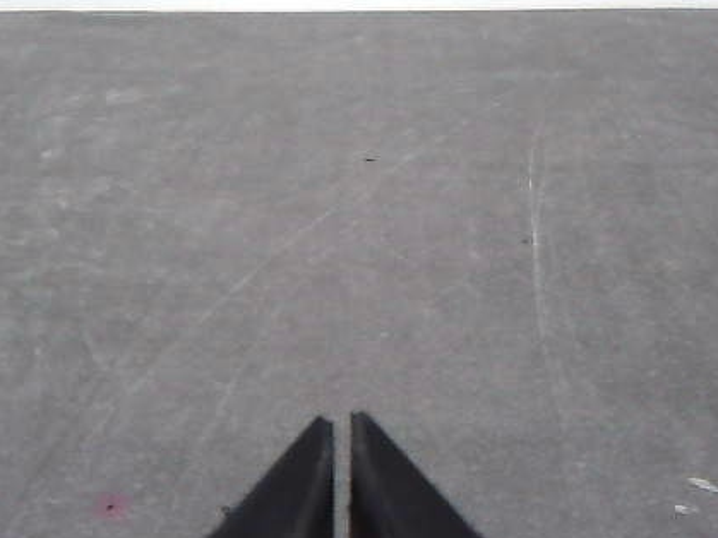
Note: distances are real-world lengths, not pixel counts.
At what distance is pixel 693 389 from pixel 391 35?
1.406ft

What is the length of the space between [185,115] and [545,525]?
1.163 feet

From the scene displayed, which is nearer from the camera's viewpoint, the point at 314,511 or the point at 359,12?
the point at 314,511

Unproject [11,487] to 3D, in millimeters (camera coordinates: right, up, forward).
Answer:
(-114, -72, 254)

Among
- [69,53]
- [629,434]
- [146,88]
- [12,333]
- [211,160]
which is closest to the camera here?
[629,434]

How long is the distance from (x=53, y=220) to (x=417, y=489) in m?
0.339

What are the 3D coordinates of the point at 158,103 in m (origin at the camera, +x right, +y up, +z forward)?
(-0.135, 0.111, 0.516)

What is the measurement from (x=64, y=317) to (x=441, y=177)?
216mm

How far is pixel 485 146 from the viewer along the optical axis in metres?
0.470

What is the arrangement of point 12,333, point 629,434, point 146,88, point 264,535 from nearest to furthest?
point 264,535, point 629,434, point 12,333, point 146,88

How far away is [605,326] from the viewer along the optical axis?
1.084ft

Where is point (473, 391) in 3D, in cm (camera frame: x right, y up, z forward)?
(4.4, -4.7, 29.6)

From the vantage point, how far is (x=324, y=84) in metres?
0.547

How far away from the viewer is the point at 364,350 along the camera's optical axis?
313 mm

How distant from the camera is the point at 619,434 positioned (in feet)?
0.920

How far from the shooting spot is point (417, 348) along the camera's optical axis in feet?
1.034

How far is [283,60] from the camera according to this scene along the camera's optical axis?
586mm

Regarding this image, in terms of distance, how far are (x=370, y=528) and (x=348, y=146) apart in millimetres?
390

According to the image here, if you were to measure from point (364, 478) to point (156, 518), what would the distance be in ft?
0.541

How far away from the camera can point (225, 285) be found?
0.348 m

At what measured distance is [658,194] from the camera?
0.423 meters

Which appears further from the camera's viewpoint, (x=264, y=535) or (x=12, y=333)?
(x=12, y=333)
